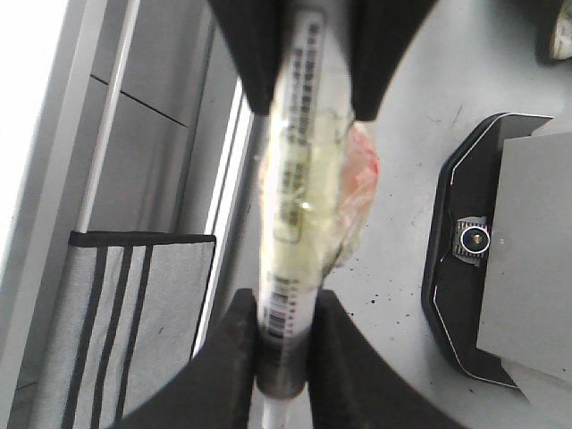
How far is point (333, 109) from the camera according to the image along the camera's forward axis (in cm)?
7.5

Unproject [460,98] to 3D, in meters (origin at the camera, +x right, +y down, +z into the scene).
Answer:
(0.389, -0.218, 0.989)

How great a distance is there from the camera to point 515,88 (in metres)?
0.96

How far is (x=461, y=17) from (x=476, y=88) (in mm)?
169

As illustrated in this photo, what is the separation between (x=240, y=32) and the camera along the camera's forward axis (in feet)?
0.23

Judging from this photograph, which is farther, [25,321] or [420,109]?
[420,109]

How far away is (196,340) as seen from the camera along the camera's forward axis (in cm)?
63.7

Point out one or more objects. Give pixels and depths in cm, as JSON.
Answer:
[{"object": "grey plate", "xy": [527, 259], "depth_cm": 66.1}, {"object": "pen", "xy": [295, 180], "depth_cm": 7.8}]

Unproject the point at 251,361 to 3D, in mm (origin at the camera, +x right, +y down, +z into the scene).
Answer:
(-7, 31, 84)

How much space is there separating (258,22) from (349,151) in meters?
0.03

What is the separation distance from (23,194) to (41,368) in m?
0.17

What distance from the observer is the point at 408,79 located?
1022 millimetres

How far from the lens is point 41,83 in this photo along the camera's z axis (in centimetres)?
25.4

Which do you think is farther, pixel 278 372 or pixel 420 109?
pixel 420 109

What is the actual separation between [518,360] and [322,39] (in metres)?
0.71

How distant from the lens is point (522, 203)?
2.305ft

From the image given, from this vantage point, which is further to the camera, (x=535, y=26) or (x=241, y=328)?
(x=535, y=26)

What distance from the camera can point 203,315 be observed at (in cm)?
64.5
